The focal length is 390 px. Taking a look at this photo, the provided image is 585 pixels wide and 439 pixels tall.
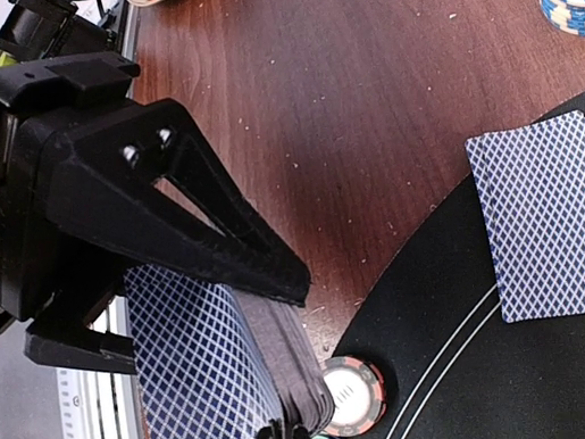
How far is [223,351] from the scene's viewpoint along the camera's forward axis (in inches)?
4.25

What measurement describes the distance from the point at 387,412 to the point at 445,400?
0.029 meters

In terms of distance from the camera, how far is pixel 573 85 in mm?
147

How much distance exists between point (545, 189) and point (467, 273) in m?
0.052

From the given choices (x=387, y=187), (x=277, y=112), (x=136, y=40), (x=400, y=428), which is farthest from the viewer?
(x=136, y=40)

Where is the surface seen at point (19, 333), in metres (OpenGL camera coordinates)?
(-0.365, -0.150, -0.411)

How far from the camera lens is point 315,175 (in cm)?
21.7

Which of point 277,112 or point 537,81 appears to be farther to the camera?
point 277,112

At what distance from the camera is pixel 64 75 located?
8.4 cm

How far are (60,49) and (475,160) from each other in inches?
17.01

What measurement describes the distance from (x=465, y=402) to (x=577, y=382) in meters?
0.051

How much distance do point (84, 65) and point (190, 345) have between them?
3.57 inches

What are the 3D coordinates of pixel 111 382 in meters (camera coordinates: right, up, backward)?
(-0.151, -0.136, -0.278)

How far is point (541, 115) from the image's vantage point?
15.4 centimetres

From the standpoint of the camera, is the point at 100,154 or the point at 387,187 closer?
the point at 100,154

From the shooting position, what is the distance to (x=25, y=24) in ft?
0.982

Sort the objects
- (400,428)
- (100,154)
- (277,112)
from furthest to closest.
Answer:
(277,112) → (400,428) → (100,154)

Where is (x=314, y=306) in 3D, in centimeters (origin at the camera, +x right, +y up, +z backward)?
(1.1, -4.5, -19.8)

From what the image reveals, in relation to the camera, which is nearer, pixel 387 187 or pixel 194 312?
pixel 194 312

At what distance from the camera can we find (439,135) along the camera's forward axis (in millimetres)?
182

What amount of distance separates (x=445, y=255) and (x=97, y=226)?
0.471ft

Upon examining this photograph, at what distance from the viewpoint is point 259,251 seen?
0.116 metres

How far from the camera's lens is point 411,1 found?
0.206 m
